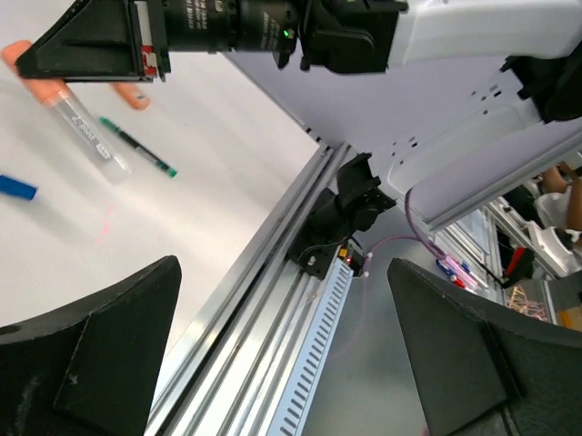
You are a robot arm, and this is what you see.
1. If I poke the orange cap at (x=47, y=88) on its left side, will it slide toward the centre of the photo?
yes
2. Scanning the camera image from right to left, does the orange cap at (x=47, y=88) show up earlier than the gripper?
no
